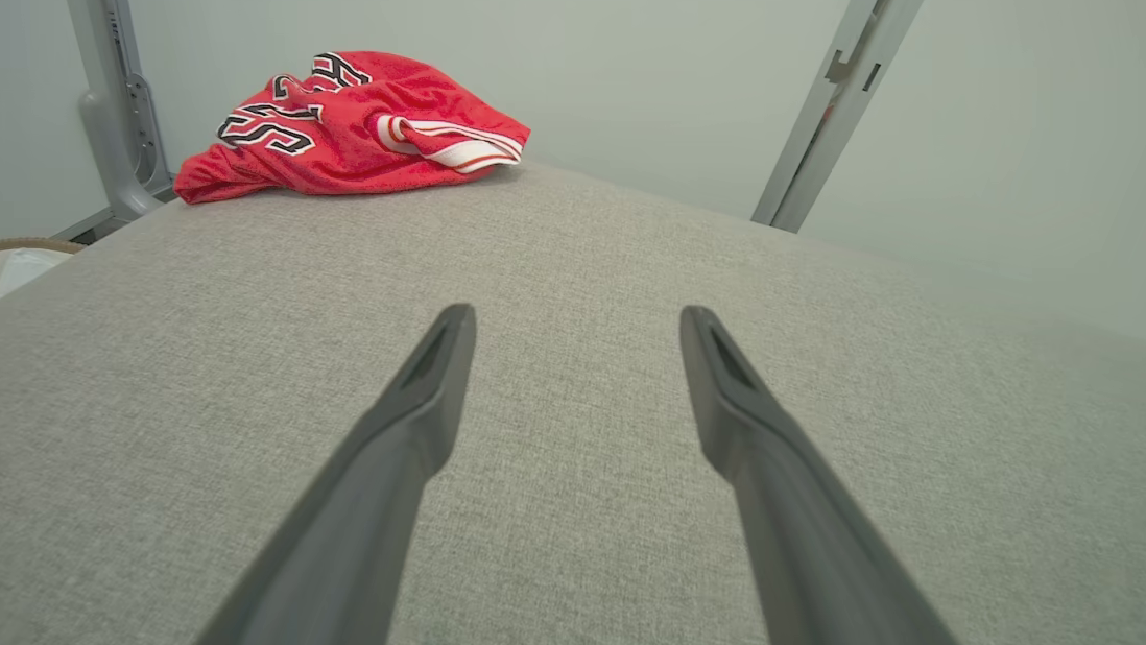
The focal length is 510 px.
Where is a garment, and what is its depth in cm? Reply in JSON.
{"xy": [367, 128], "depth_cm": 35.3}
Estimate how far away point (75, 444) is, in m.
0.179
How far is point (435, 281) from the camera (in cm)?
28.6
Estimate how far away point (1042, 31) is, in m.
0.587
